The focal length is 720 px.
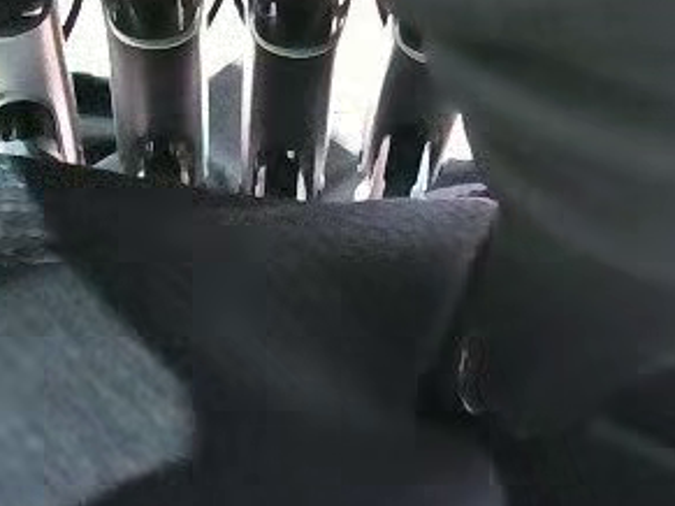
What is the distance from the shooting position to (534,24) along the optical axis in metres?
0.06

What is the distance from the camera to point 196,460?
0.08 m

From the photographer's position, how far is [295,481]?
8.0 centimetres

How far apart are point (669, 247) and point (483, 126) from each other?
2.0cm

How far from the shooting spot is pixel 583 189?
0.231 ft

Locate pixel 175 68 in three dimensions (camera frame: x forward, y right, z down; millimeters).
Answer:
(127, -28, -32)

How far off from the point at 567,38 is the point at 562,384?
0.160ft

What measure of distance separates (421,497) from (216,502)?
2.6 cm

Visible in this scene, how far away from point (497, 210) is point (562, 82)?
0.071ft

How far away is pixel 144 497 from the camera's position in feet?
0.24

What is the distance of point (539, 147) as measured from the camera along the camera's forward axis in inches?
2.73

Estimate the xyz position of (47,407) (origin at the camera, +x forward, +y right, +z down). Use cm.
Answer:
(7.3, -3.1, 1.7)

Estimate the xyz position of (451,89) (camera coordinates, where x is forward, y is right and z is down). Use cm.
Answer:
(7.3, 1.0, -1.5)

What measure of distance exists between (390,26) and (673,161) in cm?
6.5

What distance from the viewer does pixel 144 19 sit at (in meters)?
0.12

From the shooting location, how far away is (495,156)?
0.247ft

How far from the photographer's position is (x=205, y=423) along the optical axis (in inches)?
3.11

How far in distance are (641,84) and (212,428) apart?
5.1 centimetres
